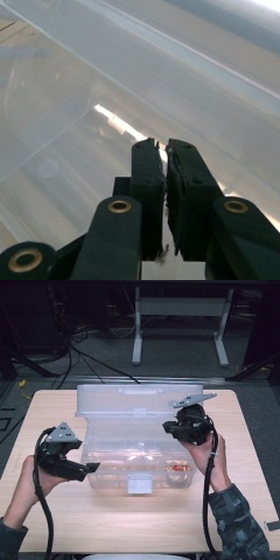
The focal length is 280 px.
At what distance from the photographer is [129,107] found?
0.367 metres

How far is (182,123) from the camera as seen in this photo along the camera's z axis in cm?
35.0

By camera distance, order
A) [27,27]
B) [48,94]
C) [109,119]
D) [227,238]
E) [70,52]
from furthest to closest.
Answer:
1. [27,27]
2. [70,52]
3. [48,94]
4. [109,119]
5. [227,238]

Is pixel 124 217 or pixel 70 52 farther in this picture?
pixel 70 52

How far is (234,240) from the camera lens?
0.199ft

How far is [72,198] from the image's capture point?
0.986 feet

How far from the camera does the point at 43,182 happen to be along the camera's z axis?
1.021 ft

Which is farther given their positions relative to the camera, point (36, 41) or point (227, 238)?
point (36, 41)

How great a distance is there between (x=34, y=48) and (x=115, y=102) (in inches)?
7.12

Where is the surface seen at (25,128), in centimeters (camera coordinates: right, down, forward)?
(-14.5, -1.4, 35.2)

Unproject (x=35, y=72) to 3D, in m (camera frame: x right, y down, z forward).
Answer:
(-0.154, -0.098, 0.411)

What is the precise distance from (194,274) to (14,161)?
0.758ft

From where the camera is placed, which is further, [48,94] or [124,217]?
[48,94]

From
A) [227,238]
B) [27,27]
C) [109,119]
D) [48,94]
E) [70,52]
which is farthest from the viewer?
[27,27]

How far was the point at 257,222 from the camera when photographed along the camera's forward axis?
0.220 feet

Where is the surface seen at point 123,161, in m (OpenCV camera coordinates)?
(-0.019, 0.025, 0.320)

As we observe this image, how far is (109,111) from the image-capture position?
36.3cm

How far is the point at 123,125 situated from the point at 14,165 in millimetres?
136

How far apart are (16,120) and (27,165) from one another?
0.072 meters

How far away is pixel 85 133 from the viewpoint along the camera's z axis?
0.345 metres

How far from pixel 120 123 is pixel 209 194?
0.280 m

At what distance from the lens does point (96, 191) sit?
30.4 cm

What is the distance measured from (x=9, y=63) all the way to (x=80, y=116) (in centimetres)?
16.3
